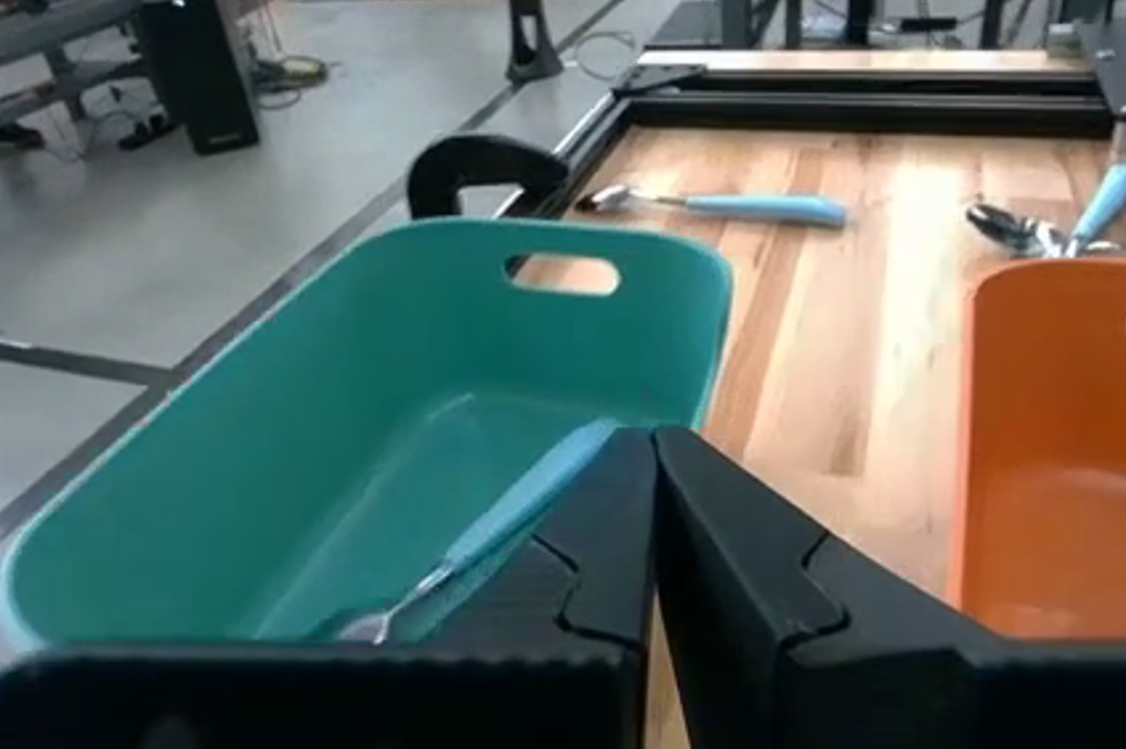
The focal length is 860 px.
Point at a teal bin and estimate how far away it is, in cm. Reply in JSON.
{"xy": [288, 492], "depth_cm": 28.9}
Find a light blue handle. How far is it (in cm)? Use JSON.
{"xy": [805, 208], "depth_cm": 46.5}
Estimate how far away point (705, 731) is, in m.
0.08
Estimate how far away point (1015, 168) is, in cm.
50.3
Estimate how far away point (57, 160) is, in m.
3.27
